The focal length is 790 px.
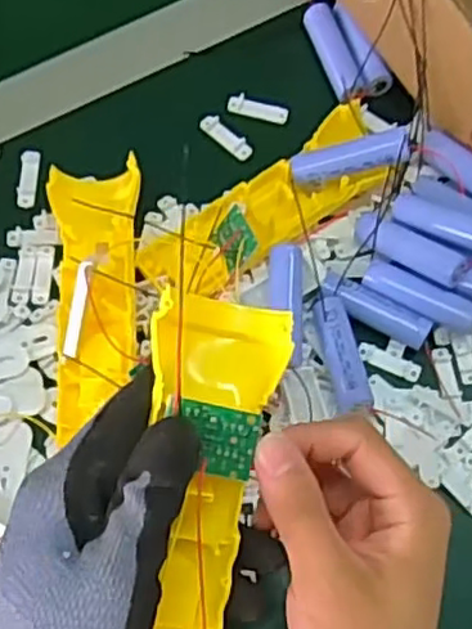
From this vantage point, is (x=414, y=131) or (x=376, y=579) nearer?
(x=376, y=579)

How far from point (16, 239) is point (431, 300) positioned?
23.7 centimetres

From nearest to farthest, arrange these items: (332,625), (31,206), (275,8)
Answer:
(332,625) → (31,206) → (275,8)

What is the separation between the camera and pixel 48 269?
0.464m

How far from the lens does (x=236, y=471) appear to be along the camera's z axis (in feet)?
0.929

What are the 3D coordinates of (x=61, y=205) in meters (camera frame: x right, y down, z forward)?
(-0.095, -0.057, 0.451)

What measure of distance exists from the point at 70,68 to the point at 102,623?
37.9cm

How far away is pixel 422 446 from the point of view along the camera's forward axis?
411 mm

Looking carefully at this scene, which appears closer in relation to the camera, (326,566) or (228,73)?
(326,566)

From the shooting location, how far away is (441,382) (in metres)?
0.436

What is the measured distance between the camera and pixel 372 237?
455 millimetres

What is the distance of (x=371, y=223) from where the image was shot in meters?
0.459

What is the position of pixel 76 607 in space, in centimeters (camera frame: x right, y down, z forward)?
(-5.1, 9.3, 24.1)

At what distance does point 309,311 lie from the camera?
1.457 ft

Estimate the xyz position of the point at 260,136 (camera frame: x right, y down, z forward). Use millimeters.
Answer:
(15, -104, 503)

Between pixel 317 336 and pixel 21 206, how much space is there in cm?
19.0

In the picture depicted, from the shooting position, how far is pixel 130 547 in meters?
0.250

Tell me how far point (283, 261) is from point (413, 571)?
19.8 cm

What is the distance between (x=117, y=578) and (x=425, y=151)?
0.331 m

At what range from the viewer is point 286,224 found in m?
0.449

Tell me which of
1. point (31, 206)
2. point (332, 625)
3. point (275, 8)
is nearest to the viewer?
point (332, 625)

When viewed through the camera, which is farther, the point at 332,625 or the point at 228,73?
the point at 228,73

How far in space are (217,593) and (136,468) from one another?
0.063m
